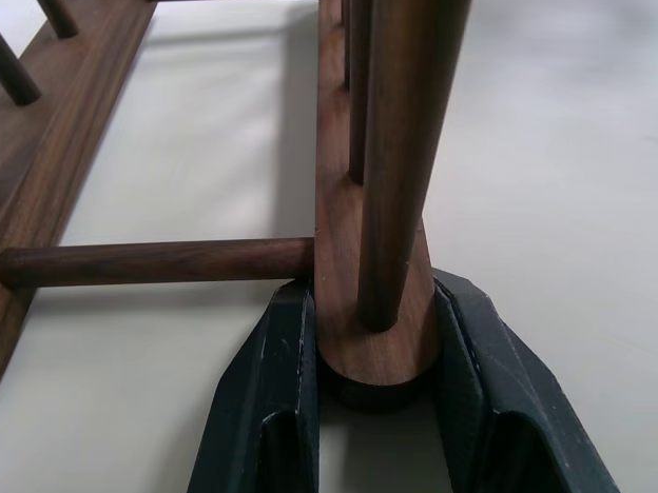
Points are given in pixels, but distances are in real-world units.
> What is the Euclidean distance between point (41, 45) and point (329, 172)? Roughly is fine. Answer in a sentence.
The distance is about 0.14 metres.
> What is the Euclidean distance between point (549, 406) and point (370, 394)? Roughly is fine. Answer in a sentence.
The distance is about 0.03 metres.
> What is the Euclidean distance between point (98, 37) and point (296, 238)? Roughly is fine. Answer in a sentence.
The distance is about 0.13 metres.
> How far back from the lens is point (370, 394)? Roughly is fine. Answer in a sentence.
Point (370, 394) sits about 0.08 metres away.
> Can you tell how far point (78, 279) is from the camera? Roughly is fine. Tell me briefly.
Approximately 0.09 metres.
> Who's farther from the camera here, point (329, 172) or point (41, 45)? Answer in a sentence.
Point (41, 45) is more distant.
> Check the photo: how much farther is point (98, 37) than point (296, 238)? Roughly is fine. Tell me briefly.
0.06 metres.
